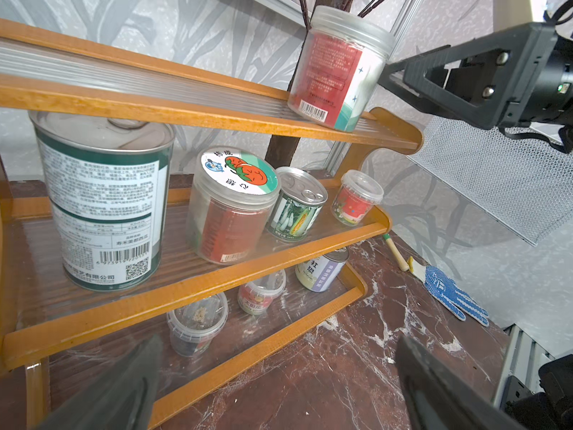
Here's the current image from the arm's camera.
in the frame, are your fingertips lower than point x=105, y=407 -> No.
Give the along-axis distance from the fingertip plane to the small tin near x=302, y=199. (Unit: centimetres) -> 20.0 centimetres more.
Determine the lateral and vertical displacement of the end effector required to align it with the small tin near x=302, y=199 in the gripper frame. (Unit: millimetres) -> The gripper should go 32 millimetres right and 27 millimetres down.
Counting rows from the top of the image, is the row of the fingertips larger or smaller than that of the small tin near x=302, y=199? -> The row number is larger for the fingertips.
